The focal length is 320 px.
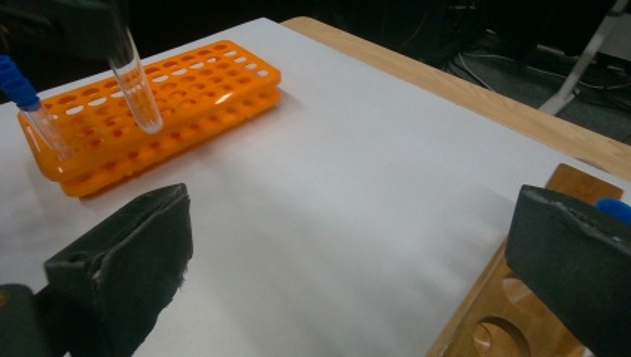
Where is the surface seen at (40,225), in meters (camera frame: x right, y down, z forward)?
(-0.240, 0.041, 0.281)

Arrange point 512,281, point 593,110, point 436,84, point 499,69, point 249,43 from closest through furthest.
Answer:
1. point 512,281
2. point 436,84
3. point 249,43
4. point 593,110
5. point 499,69

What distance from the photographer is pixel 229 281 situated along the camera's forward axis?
0.245m

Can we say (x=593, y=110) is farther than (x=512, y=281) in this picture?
Yes

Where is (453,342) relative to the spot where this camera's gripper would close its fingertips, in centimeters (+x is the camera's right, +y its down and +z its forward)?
(4.9, 6.3, 2.3)

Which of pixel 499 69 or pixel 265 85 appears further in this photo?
pixel 499 69

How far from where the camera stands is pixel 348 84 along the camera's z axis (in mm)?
436

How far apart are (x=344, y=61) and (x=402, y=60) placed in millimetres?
109

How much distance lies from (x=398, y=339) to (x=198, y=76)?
325 millimetres

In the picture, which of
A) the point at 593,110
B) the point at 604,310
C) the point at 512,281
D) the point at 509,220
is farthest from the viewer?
the point at 593,110

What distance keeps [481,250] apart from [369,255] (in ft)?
0.297

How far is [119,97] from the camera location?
13.12 inches

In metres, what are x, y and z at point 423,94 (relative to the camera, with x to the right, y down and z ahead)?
(0.140, -0.108, 0.417)

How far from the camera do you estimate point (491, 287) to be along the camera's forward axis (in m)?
0.151

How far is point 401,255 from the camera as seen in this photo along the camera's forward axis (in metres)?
0.258

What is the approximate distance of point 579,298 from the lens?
0.220ft

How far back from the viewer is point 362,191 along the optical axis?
305 millimetres

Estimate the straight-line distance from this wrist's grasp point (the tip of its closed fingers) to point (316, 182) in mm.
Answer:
202

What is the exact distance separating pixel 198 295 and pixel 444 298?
0.180 m

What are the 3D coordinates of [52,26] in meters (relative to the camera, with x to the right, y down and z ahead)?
(-0.109, -0.063, 0.134)

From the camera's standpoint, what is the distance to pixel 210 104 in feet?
1.071

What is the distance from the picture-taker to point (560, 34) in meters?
1.711

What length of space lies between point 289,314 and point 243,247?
6.8 cm

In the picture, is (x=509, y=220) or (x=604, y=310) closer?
(x=604, y=310)

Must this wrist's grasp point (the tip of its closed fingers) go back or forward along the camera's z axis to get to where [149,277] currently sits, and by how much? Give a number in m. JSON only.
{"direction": "back", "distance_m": 0.046}

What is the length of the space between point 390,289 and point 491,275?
96mm

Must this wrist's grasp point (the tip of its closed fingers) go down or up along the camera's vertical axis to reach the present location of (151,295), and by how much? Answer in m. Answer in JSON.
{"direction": "down", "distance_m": 0.018}
